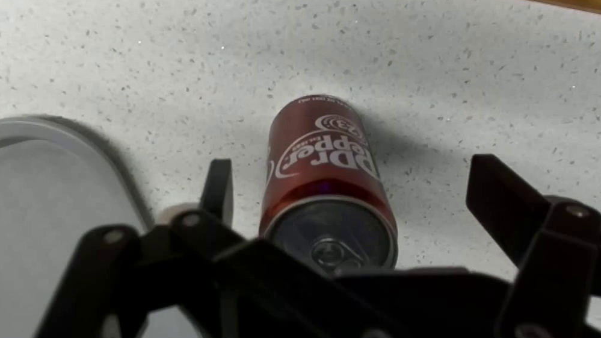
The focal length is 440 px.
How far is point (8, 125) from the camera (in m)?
0.257
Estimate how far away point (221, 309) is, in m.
0.097
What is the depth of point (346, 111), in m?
0.240
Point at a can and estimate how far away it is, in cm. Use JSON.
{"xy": [326, 214], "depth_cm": 16.7}
